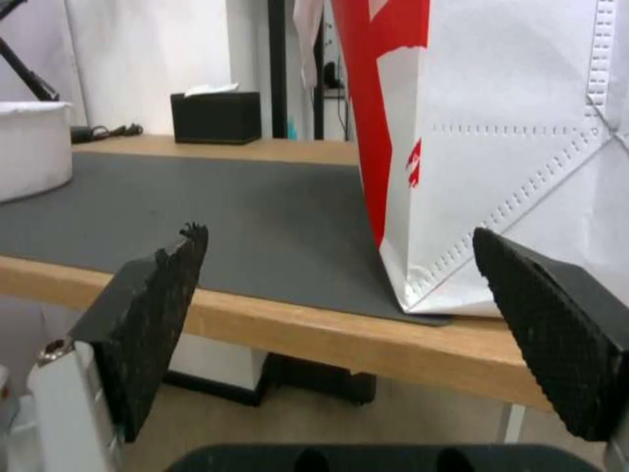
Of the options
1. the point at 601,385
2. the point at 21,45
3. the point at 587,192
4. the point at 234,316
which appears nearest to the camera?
the point at 601,385

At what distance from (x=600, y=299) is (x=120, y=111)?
1.21 meters

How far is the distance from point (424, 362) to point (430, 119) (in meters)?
0.13

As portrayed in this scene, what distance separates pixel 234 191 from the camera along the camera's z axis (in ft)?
1.64

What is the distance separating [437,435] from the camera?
3.555ft

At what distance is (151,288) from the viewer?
0.09 metres

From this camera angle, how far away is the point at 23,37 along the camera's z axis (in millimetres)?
987

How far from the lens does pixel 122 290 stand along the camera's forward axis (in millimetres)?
85

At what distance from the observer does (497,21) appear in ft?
0.64

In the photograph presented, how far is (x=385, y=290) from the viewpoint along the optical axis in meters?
0.28

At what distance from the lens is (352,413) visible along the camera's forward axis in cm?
116.8

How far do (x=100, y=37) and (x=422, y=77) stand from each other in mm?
1119

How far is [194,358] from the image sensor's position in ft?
4.09

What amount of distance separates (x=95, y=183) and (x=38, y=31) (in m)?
0.75

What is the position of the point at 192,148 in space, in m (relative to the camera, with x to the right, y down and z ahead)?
(-0.303, -0.164, 0.790)

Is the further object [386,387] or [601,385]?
[386,387]

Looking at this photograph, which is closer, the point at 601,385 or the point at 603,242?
the point at 601,385

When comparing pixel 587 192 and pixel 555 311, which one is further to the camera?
pixel 587 192

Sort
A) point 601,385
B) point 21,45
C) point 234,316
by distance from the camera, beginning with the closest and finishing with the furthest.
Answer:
point 601,385
point 234,316
point 21,45

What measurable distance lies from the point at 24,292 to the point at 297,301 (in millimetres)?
300

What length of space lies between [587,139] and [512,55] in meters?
0.06

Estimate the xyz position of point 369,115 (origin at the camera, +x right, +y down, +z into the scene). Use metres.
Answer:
(0.043, -0.073, 0.254)

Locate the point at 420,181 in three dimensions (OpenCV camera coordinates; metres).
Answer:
(0.075, -0.029, 0.226)
